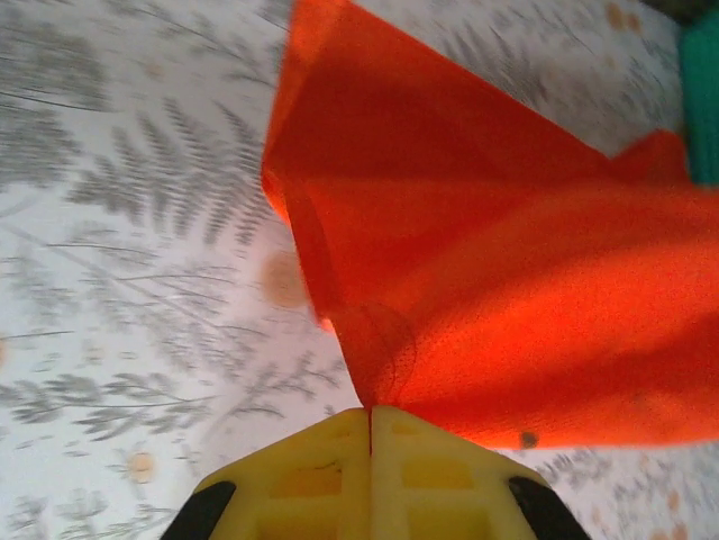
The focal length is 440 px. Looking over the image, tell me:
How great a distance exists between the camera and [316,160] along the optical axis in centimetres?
31.8

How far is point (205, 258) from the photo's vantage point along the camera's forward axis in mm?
279

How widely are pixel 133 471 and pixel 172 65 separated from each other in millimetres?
251

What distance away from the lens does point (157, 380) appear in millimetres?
259

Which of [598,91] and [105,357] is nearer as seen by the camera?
[105,357]

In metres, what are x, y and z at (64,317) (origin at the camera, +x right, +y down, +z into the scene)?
(-0.166, 0.026, 0.241)

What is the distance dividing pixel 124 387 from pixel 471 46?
1.316 ft

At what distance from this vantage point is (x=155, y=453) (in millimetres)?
254

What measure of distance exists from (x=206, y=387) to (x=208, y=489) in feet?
0.737

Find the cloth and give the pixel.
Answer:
[494,270]

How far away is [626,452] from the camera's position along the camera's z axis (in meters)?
0.444

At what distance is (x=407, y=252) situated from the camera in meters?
0.290

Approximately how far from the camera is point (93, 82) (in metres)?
0.261

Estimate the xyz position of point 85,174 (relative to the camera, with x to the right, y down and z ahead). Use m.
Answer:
(-0.162, -0.056, 0.254)

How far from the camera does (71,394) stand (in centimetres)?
23.8

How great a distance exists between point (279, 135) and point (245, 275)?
4.05 inches

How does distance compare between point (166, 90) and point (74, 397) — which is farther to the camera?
point (166, 90)

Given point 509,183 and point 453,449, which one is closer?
point 453,449
